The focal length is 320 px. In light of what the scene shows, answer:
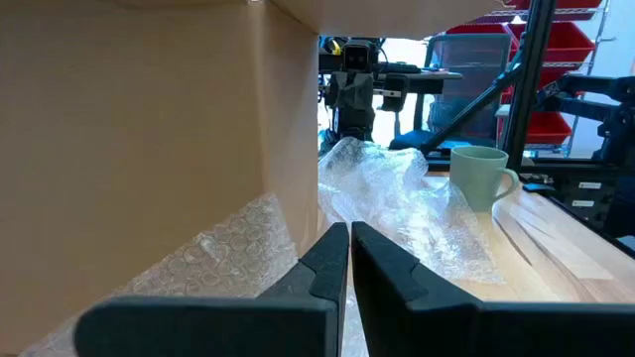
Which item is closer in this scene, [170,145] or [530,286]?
[170,145]

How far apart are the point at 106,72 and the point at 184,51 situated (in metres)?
0.047

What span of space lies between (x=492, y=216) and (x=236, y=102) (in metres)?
0.478

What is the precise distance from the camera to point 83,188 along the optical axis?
19.9cm

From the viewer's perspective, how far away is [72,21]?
0.169 m

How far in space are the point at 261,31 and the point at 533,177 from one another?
2.347ft

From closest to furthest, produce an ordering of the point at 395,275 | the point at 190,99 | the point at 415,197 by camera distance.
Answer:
the point at 395,275 < the point at 190,99 < the point at 415,197

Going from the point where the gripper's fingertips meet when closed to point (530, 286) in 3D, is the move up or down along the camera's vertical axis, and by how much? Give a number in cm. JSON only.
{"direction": "down", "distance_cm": 9.4}

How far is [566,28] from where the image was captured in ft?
6.694

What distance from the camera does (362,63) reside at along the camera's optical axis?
0.567m

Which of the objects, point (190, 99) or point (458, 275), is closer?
point (190, 99)

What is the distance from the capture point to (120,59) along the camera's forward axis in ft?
0.569

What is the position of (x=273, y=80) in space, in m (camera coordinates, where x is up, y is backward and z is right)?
(0.061, -0.194, -0.028)

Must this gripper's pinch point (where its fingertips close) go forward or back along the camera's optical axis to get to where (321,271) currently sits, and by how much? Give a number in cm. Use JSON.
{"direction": "back", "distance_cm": 4.0}

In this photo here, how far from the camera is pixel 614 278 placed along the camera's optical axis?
360mm

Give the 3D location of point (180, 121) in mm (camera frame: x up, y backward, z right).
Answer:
(35, -183, -80)

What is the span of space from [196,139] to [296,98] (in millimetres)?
99

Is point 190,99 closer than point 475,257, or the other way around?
point 190,99

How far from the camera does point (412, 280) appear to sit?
0.065m

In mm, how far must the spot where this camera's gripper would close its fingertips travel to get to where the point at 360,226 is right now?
12

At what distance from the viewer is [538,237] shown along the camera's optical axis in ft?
1.472

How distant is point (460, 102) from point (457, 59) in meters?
0.274

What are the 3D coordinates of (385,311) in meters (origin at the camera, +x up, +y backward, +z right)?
(-0.028, -0.069, 0.014)

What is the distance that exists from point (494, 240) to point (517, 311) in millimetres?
473

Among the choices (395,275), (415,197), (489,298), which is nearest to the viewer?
(395,275)

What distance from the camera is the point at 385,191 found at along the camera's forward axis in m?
0.535

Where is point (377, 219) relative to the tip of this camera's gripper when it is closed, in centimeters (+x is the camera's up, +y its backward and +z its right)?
(-3.5, -35.3, 7.2)
